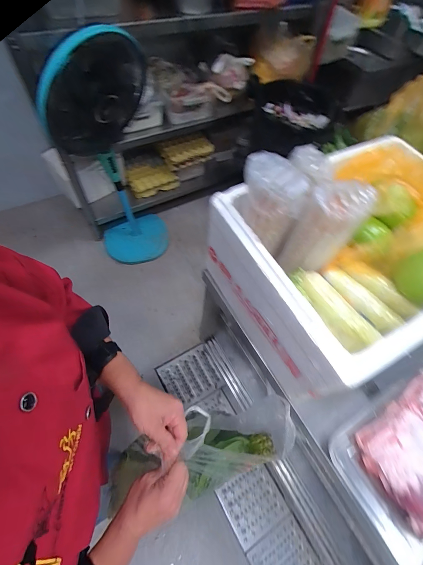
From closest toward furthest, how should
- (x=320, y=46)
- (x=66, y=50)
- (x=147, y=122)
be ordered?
(x=66, y=50) → (x=147, y=122) → (x=320, y=46)

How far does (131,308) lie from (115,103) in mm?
1116

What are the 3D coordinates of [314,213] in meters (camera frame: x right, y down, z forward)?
(0.190, -0.128, 0.514)

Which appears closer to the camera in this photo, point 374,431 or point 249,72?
point 374,431

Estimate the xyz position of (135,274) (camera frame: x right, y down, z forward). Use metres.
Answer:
(-0.492, -0.049, 1.790)

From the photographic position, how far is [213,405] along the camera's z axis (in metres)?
1.398

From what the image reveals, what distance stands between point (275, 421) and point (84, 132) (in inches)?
57.08

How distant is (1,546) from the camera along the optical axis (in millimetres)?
176

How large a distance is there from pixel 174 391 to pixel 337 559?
0.912m

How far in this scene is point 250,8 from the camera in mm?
1182

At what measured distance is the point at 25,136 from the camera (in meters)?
1.221

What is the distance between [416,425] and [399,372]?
126 millimetres

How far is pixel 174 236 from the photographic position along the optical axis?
1910mm

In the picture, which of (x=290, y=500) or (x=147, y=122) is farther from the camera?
(x=147, y=122)

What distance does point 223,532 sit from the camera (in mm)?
1178

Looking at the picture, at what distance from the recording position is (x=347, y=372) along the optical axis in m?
0.426

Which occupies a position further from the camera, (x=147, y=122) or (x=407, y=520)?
(x=147, y=122)

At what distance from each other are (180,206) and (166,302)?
752 millimetres

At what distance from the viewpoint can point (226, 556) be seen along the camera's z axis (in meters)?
1.142

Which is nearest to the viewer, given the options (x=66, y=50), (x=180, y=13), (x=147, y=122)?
(x=66, y=50)

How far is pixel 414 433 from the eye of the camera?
0.608 m

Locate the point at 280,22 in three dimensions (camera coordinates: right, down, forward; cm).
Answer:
(33.6, -125.7, 134.4)

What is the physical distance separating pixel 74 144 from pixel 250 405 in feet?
4.521
